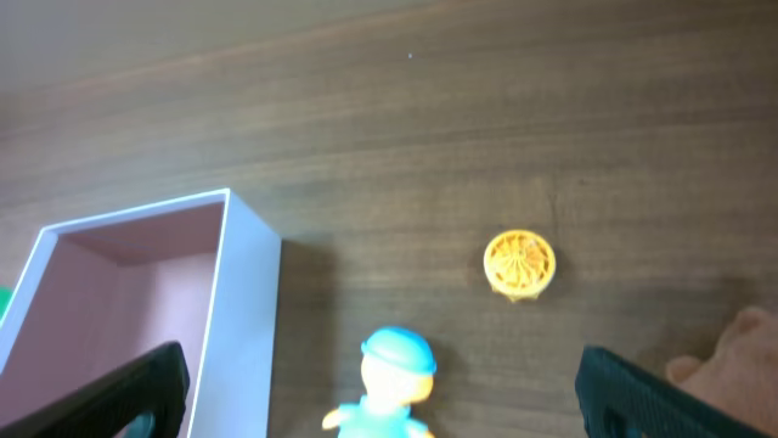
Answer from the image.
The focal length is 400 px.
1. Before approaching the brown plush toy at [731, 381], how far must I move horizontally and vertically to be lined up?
right by 17.8 centimetres, down by 8.9 centimetres
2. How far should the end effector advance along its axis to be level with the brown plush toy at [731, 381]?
7.8 centimetres
